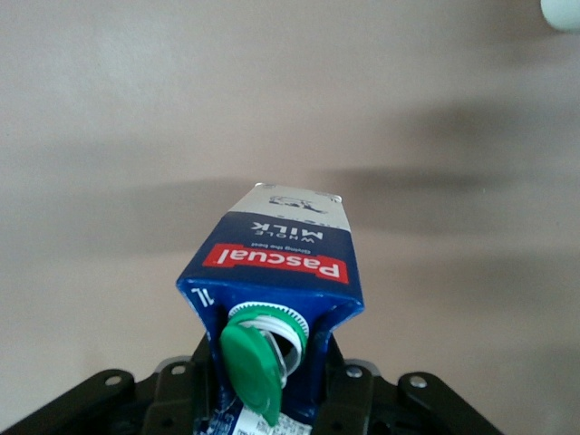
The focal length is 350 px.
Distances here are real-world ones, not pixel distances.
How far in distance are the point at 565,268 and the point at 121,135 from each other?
0.600 metres

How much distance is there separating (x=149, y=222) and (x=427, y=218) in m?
0.363

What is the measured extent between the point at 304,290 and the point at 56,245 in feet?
1.624

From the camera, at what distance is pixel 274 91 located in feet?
1.313

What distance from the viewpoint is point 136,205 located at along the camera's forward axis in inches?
17.96

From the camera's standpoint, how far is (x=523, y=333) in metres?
0.506

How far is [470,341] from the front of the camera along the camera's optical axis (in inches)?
20.24

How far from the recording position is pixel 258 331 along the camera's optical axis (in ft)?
0.364

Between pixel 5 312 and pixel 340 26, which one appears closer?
pixel 340 26

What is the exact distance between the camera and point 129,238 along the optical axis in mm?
474

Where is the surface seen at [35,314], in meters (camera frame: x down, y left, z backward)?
(0.141, 0.387, -0.524)

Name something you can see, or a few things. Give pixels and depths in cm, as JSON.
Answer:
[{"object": "milk", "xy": [276, 263], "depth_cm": 12.7}, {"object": "green cap", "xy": [252, 370], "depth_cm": 11.1}]

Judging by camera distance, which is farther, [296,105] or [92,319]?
[92,319]

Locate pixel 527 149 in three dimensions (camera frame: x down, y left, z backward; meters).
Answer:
(-0.086, -0.279, -0.413)

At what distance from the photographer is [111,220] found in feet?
1.527

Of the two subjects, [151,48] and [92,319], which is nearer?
[151,48]

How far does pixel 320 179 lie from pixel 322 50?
5.75 inches

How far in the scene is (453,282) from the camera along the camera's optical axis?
48.0cm
